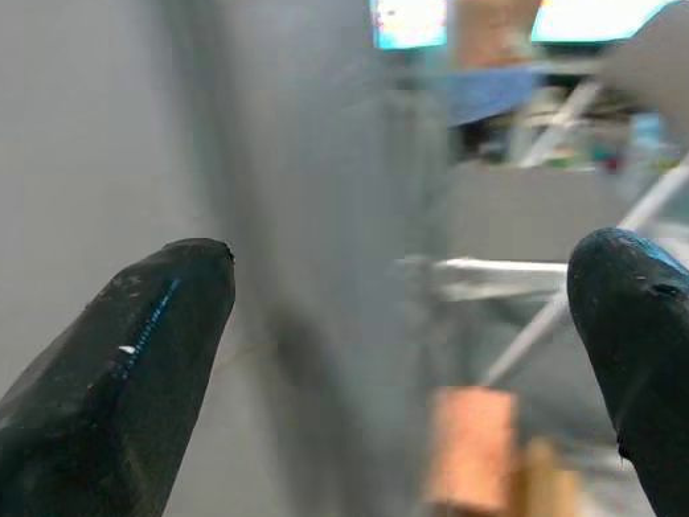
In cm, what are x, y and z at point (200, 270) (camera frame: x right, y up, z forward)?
(-2.3, -0.2, 8.6)

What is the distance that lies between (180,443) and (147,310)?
21 millimetres

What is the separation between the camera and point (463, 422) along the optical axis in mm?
831

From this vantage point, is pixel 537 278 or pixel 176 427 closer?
pixel 176 427

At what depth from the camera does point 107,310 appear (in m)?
0.07

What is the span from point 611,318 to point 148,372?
6.8 centimetres

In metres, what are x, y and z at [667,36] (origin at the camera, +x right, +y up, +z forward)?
(0.514, 0.354, 0.821)

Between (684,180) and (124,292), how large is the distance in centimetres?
77.5

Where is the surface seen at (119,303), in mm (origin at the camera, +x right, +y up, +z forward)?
(-30, -6, 72)

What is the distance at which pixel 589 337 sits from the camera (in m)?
0.09

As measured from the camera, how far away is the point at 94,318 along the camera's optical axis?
0.225 ft

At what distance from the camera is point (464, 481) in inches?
29.91

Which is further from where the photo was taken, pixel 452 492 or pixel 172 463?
pixel 452 492

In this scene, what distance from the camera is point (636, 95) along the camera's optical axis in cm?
84.3

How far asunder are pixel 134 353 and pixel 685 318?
0.07 meters

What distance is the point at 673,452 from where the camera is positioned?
67 mm

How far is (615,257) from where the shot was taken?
8.3 centimetres

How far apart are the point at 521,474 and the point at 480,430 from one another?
134 millimetres

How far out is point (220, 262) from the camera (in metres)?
0.09

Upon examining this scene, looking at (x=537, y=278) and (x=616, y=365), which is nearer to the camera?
(x=616, y=365)
